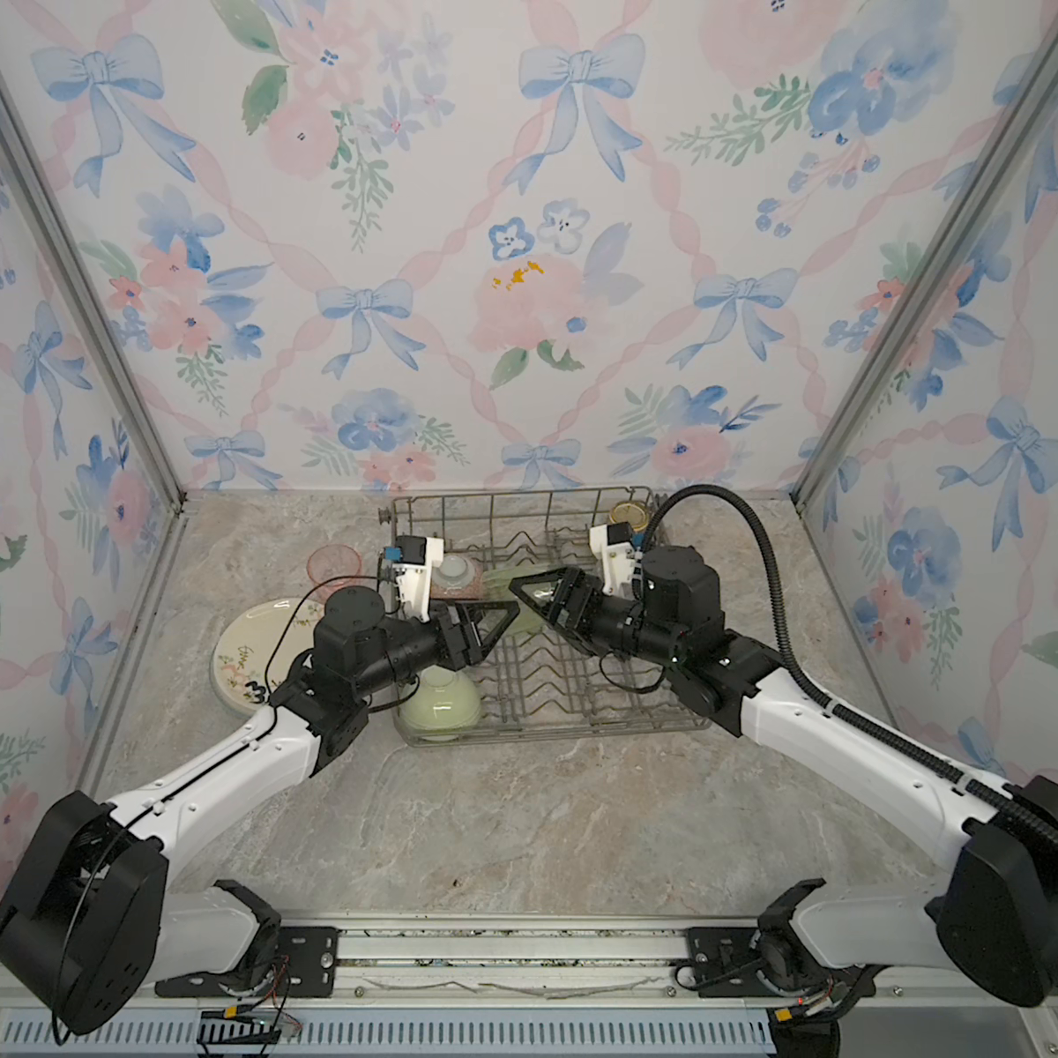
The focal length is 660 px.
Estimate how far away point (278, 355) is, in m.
1.047
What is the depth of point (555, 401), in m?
1.115
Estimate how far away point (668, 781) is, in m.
0.893
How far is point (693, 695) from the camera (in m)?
0.600
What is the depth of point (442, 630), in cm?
66.9
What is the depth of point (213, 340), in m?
1.022
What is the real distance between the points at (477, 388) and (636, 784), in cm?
65.7
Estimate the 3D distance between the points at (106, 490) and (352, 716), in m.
0.670
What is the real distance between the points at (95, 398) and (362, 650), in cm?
70.9
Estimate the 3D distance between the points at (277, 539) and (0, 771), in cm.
53.0
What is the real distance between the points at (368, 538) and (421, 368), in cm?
30.6
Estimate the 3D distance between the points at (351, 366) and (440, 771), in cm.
64.1
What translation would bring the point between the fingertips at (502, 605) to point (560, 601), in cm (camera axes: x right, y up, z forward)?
5.6, 0.8, -6.4
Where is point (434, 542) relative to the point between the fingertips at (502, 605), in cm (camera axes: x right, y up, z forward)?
-7.6, 7.0, -5.2
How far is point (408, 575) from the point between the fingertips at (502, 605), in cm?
12.2
